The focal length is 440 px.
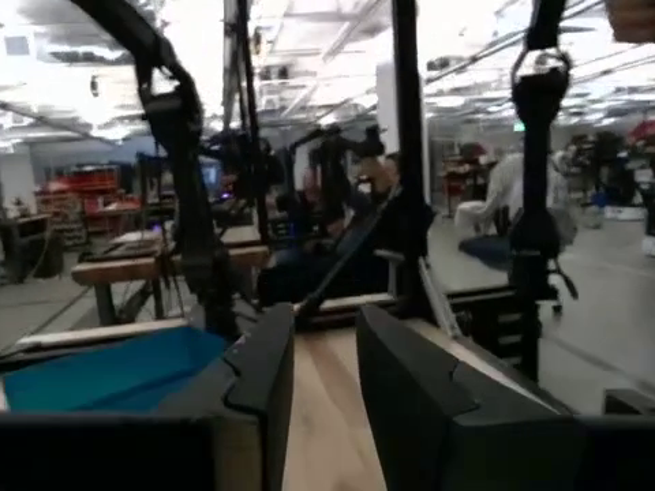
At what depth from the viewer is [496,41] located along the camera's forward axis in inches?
201.75

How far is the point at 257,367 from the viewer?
71mm

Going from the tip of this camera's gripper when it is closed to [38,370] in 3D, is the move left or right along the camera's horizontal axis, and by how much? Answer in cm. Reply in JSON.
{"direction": "left", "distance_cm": 36.9}

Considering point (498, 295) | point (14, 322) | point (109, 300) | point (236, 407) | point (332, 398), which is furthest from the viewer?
point (14, 322)

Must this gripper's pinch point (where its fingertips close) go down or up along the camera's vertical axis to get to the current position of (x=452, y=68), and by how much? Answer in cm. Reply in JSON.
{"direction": "up", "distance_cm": 207.3}

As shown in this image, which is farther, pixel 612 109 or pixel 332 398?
pixel 612 109

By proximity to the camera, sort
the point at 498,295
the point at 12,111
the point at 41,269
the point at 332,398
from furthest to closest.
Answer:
the point at 41,269 > the point at 12,111 > the point at 498,295 > the point at 332,398

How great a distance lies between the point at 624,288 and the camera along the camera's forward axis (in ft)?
12.911

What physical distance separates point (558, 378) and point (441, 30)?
415.0 cm

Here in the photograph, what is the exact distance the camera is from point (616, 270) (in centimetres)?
448.7

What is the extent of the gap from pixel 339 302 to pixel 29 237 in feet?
19.785

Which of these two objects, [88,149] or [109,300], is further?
[88,149]

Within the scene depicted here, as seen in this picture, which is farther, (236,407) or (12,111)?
(12,111)

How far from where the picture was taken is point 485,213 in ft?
11.963

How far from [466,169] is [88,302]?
4501 mm

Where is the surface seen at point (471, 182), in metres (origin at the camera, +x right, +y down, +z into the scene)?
(1.674, -0.745, 5.338)

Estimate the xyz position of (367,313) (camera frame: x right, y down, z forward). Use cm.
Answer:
(0.9, 1.5, 10.1)

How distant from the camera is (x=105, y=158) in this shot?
5473mm

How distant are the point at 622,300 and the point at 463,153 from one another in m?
2.425

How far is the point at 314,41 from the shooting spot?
516.9 centimetres

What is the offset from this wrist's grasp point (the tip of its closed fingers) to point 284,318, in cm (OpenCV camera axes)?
(-1.1, -0.4, -1.4)

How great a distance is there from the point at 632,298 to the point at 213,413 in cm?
438.1

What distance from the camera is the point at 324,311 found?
2.715ft

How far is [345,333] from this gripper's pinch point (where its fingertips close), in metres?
0.682

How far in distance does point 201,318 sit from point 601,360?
2.602 meters

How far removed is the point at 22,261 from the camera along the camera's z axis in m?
5.491

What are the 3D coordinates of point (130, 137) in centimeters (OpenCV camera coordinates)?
(-252.1, -138.6, 545.0)
